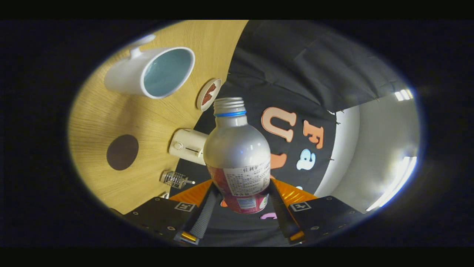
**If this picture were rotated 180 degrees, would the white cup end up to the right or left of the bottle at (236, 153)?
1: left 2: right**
2

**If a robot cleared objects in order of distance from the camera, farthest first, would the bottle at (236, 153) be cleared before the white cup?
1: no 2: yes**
1

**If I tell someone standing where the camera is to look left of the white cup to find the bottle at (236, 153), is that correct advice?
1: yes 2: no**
2

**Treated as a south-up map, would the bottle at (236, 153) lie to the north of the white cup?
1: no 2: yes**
2

